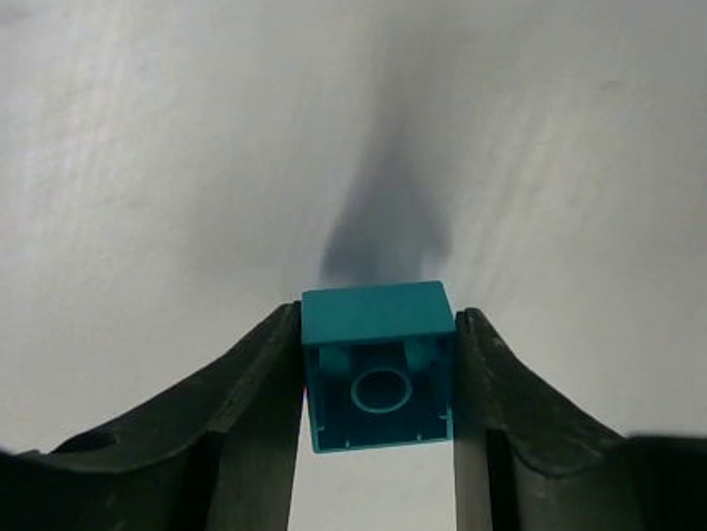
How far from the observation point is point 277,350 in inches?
4.61

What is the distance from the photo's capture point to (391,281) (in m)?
0.164

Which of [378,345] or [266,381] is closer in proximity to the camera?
[266,381]

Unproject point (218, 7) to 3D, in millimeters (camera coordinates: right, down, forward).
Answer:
(-28, -53, 133)

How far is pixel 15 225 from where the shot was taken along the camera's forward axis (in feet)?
0.518

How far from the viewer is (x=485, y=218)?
155 millimetres

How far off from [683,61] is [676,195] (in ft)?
0.106

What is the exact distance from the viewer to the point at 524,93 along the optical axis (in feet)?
0.459

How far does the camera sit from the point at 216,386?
0.099m

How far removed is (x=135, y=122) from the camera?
145 millimetres

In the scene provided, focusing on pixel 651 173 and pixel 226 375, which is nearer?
pixel 226 375

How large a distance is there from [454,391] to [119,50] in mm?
99

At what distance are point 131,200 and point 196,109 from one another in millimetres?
28

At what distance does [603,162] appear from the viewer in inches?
5.79

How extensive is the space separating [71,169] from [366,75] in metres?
0.071

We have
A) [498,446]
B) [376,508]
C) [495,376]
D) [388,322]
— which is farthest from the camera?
[376,508]

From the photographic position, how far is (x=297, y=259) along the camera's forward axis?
0.529 feet

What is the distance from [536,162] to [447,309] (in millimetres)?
42

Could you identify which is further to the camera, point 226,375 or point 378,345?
point 378,345

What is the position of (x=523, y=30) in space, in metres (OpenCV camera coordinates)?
(0.036, -0.050, 0.133)

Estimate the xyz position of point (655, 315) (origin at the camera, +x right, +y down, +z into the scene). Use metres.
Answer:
(0.081, 0.014, 0.168)

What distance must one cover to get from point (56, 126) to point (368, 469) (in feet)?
0.413

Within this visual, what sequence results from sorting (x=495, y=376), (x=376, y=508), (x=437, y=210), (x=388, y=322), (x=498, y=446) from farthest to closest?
(x=376, y=508) > (x=437, y=210) > (x=388, y=322) > (x=495, y=376) > (x=498, y=446)
